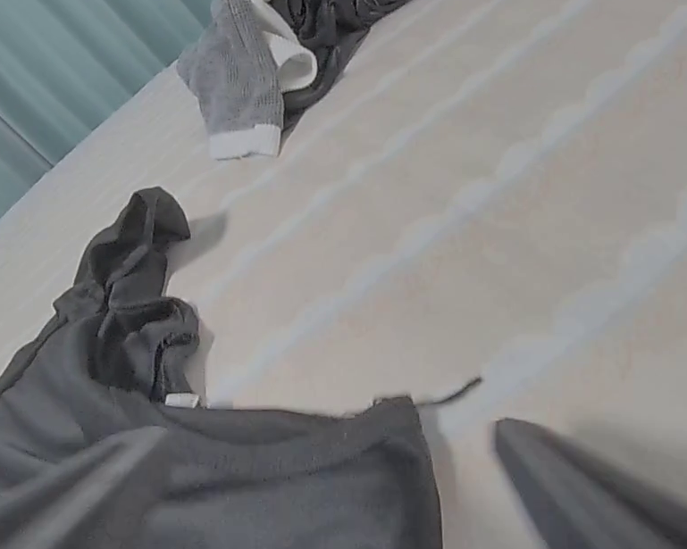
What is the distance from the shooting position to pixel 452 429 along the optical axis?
0.14 metres

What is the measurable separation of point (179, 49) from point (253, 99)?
134.0 centimetres

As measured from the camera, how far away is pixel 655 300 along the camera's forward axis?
129mm

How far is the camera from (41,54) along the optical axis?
129.6 cm

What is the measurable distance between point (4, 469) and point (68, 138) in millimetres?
1595

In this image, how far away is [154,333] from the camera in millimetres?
255

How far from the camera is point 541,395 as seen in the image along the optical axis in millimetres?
135

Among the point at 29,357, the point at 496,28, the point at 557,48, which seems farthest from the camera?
the point at 29,357

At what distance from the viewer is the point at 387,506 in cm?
13.1

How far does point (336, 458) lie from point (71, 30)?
1.70 m

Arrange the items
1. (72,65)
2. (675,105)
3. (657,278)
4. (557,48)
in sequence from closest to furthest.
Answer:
(657,278) < (675,105) < (557,48) < (72,65)

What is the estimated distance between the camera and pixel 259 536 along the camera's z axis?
141 mm

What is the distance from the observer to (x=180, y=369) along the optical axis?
233 millimetres

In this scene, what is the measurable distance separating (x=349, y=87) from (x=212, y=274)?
0.599ft

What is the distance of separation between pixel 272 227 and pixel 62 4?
1548mm

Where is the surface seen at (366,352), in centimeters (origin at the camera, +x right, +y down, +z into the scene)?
(0.9, 3.1, 18.3)

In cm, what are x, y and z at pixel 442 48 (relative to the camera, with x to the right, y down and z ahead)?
(7.3, -15.8, 30.1)

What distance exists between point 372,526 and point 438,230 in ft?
0.40

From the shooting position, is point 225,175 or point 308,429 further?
point 225,175

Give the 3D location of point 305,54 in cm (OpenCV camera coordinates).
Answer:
(-2.9, -17.2, 33.7)

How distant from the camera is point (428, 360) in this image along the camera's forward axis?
165mm

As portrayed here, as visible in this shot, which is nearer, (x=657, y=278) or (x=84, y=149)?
(x=657, y=278)

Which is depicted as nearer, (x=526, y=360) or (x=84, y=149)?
(x=526, y=360)
